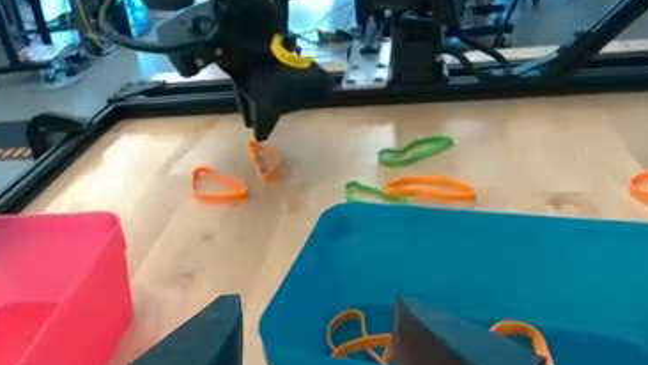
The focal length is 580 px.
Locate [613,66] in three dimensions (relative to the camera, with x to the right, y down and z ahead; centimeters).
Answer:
(30.2, -12.0, 64.5)

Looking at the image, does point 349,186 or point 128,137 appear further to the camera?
point 128,137

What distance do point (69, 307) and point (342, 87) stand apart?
446 millimetres

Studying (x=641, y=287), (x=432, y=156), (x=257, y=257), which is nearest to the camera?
(x=641, y=287)

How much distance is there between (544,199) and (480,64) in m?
0.260

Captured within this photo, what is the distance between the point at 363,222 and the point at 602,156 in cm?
27.0

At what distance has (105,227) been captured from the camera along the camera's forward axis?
351 mm

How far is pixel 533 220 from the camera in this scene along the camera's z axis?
307 mm

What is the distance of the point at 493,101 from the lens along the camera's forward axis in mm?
630

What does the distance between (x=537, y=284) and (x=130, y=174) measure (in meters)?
0.399

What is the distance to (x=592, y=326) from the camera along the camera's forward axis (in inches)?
12.53

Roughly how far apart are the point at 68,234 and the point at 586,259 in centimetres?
30.6

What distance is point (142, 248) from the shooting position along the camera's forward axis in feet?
1.440

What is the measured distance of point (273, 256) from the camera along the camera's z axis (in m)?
0.414

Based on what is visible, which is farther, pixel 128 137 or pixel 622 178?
pixel 128 137

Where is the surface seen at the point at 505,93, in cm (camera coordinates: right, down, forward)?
(18.9, -9.3, 63.8)

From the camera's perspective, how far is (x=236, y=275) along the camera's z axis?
1.304 feet

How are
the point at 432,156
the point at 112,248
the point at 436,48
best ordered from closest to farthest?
the point at 112,248 < the point at 432,156 < the point at 436,48

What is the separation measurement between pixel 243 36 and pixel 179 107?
248mm

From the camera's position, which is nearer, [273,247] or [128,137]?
[273,247]

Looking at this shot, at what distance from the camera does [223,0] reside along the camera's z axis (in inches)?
17.88

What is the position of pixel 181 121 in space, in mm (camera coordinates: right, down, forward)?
(-169, -72, 672)

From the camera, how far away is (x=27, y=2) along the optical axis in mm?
4211
